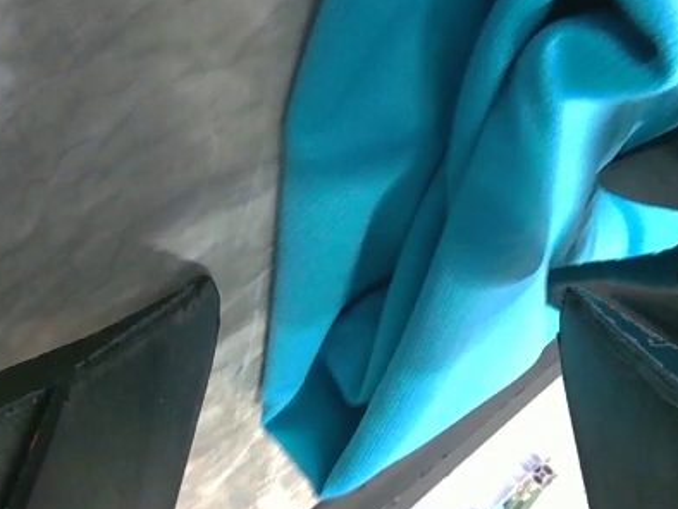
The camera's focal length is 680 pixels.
Q: How far is point [169, 279] from me, looking through this camera, in centimeters? Roughly is fine.
A: About 15 centimetres
Q: So how far is point [641, 399] from point [104, 382], in centimeters? Roughly is fine.
A: About 8 centimetres
Q: Which of the two, point [81, 7] or point [549, 477], is further from the camera?
A: Point [549, 477]
Q: Find the distance between point [620, 308] and the camera. Report lengths in centimeters. Roughly is fine.
A: About 20 centimetres
Q: Is it point [641, 399] or point [377, 177] that's closer to the camera?
A: Point [641, 399]
Q: I'd like the distance from the camera to point [104, 382]. Report lengths in centimeters. Roughly is fine.
A: About 10 centimetres
